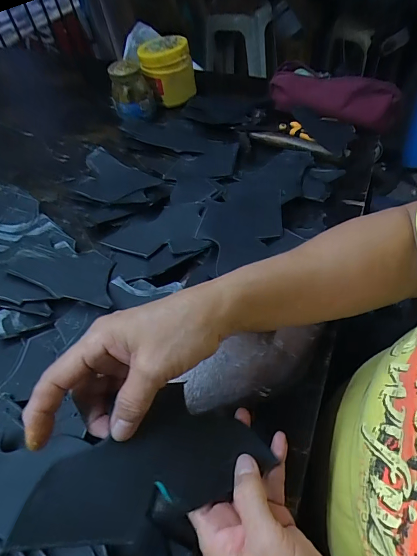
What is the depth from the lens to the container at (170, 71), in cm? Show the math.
Opposite edges: (160, 36), (177, 106)
Real size across the line of sight ≈ 14.6 cm
Size in pixels = √((177 - 160)² + (106 - 36)²) = 72 px
Focal length ≈ 350 px
Depth = focal length · real size / size in pixels = 350 · 14.6 / 72 = 71.0 cm
